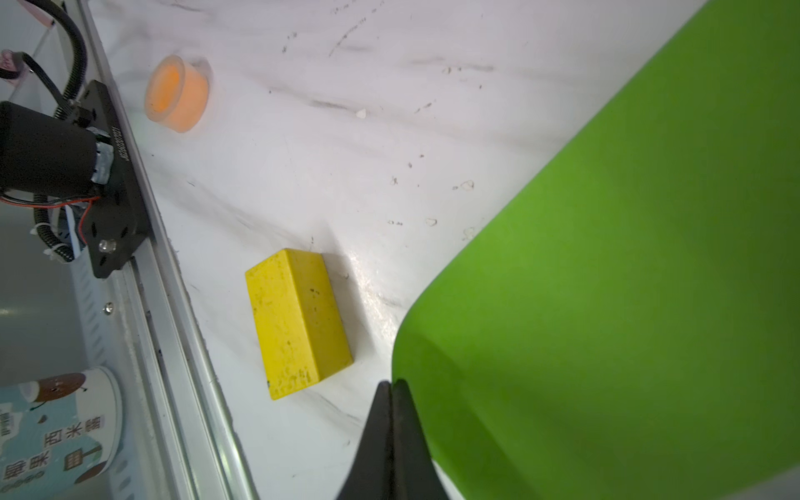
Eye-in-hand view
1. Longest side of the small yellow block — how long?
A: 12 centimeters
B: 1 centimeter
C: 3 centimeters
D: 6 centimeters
D
